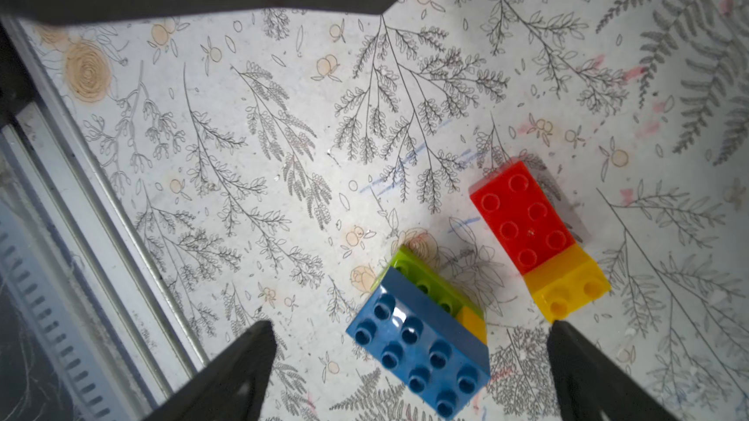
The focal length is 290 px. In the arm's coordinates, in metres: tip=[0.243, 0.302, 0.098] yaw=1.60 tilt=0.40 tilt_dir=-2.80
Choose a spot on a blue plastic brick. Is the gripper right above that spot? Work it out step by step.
Blue plastic brick: at (401, 327)
Where the gripper would land: (430, 246)
Offset right in the picture ≈ -0.010 m
Offset up in the picture ≈ -0.021 m
Picture right, in the arm's axes = (cos(yaw), sin(yaw)) = (cos(1.60), sin(1.60)) = (-0.029, 1.000)
Picture up, in the arm's axes = (-sin(yaw), cos(yaw)) = (-1.000, -0.029)
Move = offset right · picture right + offset up · picture up = -0.010 · (-0.029, 1.000) + (-0.021) · (-1.000, -0.029) = (0.021, -0.009) m
Target = tip + move = (0.243, 0.302) + (0.021, -0.009) = (0.264, 0.293) m
Distance to move = √(0.021² + (-0.009)²) = 0.023 m
Lined up (within 0.02 m)? 0.023 ≥ 0.02, so no
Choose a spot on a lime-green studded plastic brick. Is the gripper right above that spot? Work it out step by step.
Lime-green studded plastic brick: at (433, 285)
Where the gripper would land: (430, 246)
Offset right in the picture ≈ 0.002 m
Offset up in the picture ≈ -0.019 m
Picture right, in the arm's axes = (cos(yaw), sin(yaw)) = (cos(1.60), sin(1.60)) = (-0.029, 1.000)
Picture up, in the arm's axes = (-sin(yaw), cos(yaw)) = (-1.000, -0.029)
Move = offset right · picture right + offset up · picture up = 0.002 · (-0.029, 1.000) + (-0.019) · (-1.000, -0.029) = (0.019, 0.003) m
Target = tip + move = (0.243, 0.302) + (0.019, 0.003) = (0.262, 0.305) m
Distance to move = √(0.019² + 0.003²) = 0.019 m
Lined up (within 0.02 m)? 0.019 < 0.02, so yes
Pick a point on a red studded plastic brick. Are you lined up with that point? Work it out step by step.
Red studded plastic brick: at (518, 212)
Where the gripper would land: (430, 246)
Offset right in the picture ≈ 0.046 m
Offset up in the picture ≈ 0.026 m
Picture right, in the arm's axes = (cos(yaw), sin(yaw)) = (cos(1.60), sin(1.60)) = (-0.029, 1.000)
Picture up, in the arm's axes = (-sin(yaw), cos(yaw)) = (-1.000, -0.029)
Move = offset right · picture right + offset up · picture up = 0.046 · (-0.029, 1.000) + 0.026 · (-1.000, -0.029) = (-0.027, 0.045) m
Target = tip + move = (0.243, 0.302) + (-0.027, 0.045) = (0.216, 0.347) m
Distance to move = √((-0.027)² + 0.045²) = 0.052 m
Lined up (within 0.02 m)? 0.052 ≥ 0.02, so no
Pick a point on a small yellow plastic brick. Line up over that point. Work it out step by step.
Small yellow plastic brick: at (567, 281)
Where the gripper would land: (430, 246)
Offset right in the picture ≈ 0.064 m
Offset up in the picture ≈ 0.001 m
Picture right, in the arm's axes = (cos(yaw), sin(yaw)) = (cos(1.60), sin(1.60)) = (-0.029, 1.000)
Picture up, in the arm's axes = (-sin(yaw), cos(yaw)) = (-1.000, -0.029)
Move = offset right · picture right + offset up · picture up = 0.064 · (-0.029, 1.000) + 0.001 · (-1.000, -0.029) = (-0.003, 0.064) m
Target = tip + move = (0.243, 0.302) + (-0.003, 0.064) = (0.240, 0.366) m
Distance to move = √((-0.003)² + 0.064²) = 0.064 m
Lined up to begin with (within 0.02 m)? 0.064 ≥ 0.02, so no
